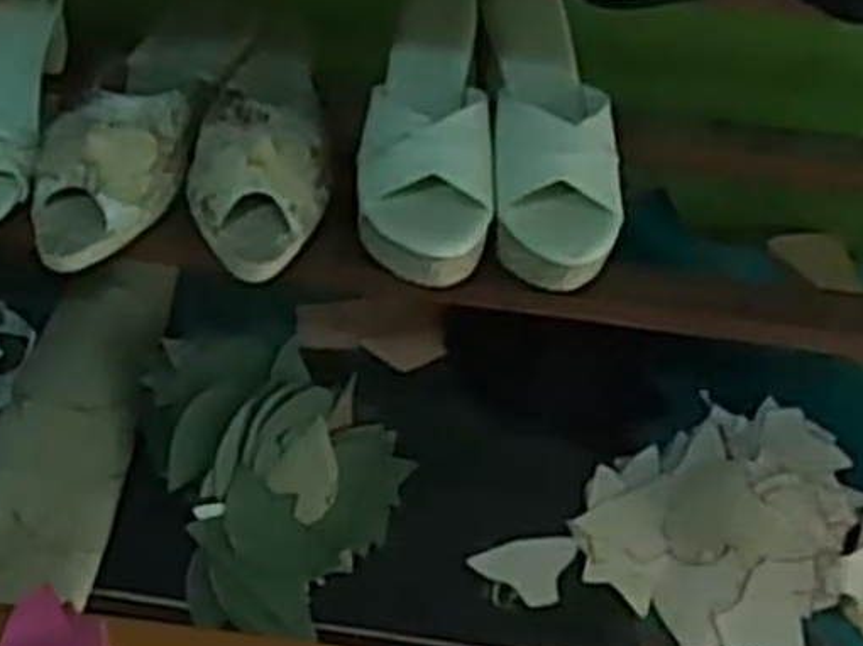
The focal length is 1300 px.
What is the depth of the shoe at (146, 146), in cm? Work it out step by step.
Opposite edges: (200, 0), (63, 273)
Physical span across the view ≈ 20.3 cm
Apparent span = √((200 - 63)² + (273 - 0)²) = 305 px
Depth = focal length × physical span / apparent span = 1300 × 20.3 / 305 = 86.5 cm
